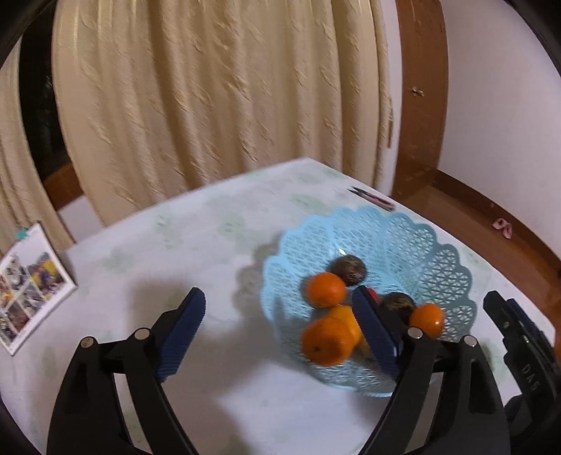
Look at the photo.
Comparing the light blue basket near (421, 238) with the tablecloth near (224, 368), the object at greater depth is the light blue basket.
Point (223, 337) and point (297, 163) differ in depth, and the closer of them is point (223, 337).
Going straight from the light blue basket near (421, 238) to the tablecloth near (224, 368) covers 26.0cm.
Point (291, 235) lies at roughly 23.0cm from the camera.
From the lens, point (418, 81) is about 100.6cm away.
